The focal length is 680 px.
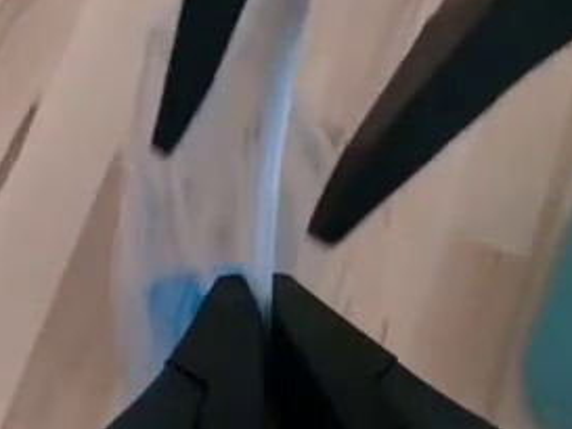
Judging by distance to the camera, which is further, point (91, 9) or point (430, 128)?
point (91, 9)

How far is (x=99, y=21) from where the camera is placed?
34.7 centimetres

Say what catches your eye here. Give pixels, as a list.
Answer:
- blue roll (179, 312)

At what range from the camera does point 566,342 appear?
337 millimetres

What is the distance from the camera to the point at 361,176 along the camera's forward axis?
0.372 ft

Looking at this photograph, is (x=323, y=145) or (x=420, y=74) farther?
(x=323, y=145)

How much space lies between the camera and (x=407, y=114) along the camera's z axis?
111 mm

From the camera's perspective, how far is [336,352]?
78 millimetres

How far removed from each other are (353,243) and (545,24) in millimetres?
258

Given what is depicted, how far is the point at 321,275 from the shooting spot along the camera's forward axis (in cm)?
35.7

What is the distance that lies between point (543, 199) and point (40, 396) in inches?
11.11

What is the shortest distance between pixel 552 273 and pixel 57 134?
0.270 metres

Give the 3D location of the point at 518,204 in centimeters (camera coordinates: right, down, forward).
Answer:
(12.3, -0.6, 38.5)

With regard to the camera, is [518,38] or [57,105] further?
[57,105]

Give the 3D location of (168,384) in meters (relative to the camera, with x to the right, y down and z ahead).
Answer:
(-0.012, 0.017, 0.069)

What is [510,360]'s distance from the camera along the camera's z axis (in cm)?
37.1

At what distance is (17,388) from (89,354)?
37 mm

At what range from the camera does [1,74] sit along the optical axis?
1.089 ft
